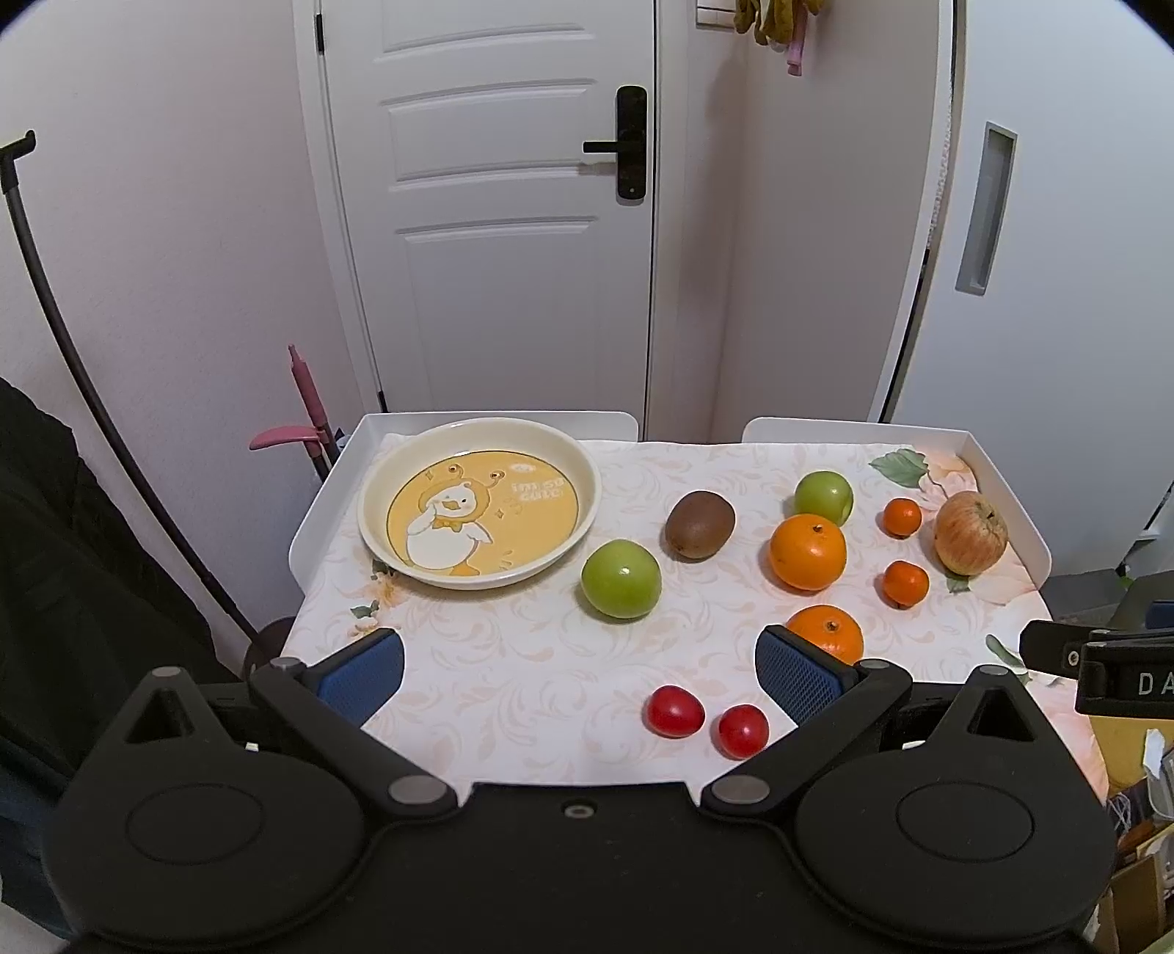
Query: What does the kiwi at (698, 525) measure across, in centimeters? Round it. Return JSON.
Result: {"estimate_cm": 5}
Query: Compute the norm of the vector from the red cherry tomato at (674, 713) to the floral cloth at (523, 687). Use centimeters. Round it. Return JSON.
Result: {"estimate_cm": 10}
Query: Give the depth of the kiwi at (698, 525) relative to the camera. Use centimeters. Round it. Return JSON.
Result: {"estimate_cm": 41}
